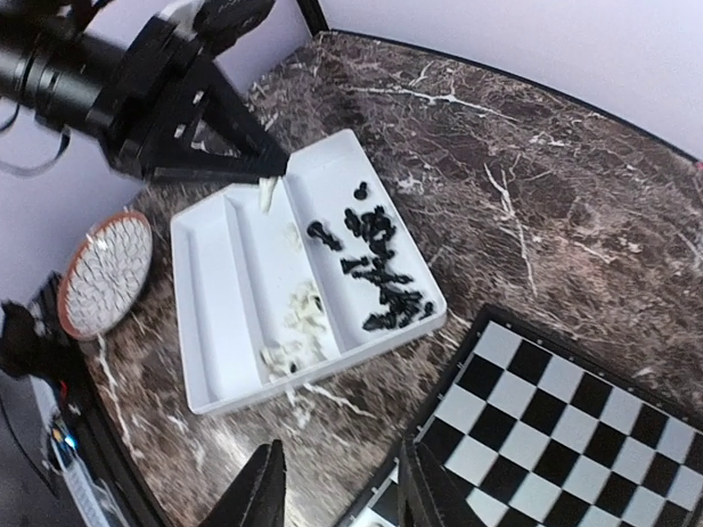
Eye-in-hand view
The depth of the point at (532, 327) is 12.4 in.
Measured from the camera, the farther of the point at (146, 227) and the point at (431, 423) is the point at (146, 227).
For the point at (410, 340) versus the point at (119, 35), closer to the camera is the point at (410, 340).
